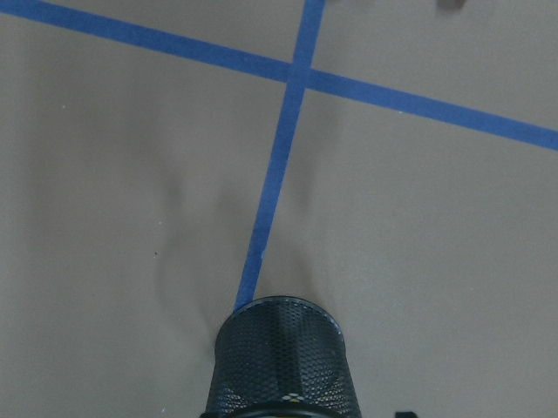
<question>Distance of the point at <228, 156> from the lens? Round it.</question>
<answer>22 cm</answer>
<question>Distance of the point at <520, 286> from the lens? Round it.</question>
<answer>25 cm</answer>
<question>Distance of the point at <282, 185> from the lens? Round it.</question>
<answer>23 cm</answer>
